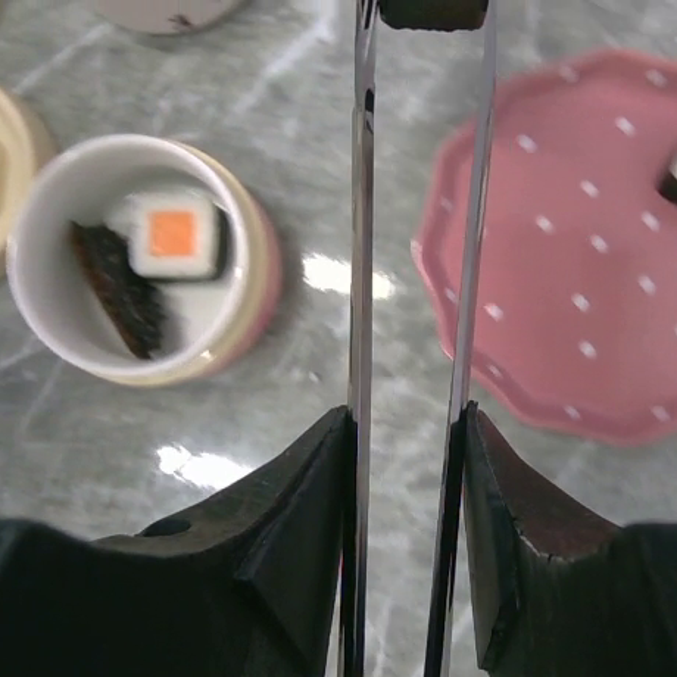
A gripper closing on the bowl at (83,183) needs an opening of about twelve centimetres.
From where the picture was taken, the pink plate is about thirty centimetres away.
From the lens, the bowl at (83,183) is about twenty-seven centimetres away.
